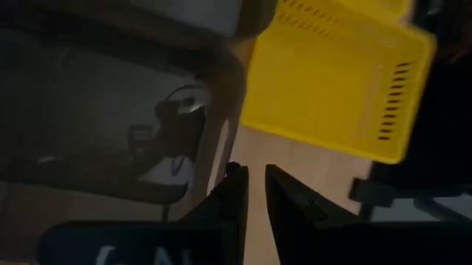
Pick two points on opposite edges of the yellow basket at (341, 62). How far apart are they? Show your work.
Actual size ~ 17.4 cm
Edge pixels: (254, 52), (419, 98)
Size in the image = sqrt((419 - 254)**2 + (98 - 52)**2) = 171 px
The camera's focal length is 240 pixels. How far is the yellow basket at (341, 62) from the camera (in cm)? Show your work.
Depth = focal length * actual size / size in the image = 240 * 17.4 / 171 = 24.4 cm
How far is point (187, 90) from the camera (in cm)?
21.4
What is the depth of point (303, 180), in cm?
25.6
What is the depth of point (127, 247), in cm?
3.4
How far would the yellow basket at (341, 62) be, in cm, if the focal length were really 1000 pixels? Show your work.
Depth = focal length * actual size / size in the image = 1000 * 17.4 / 171 = 101.8 cm
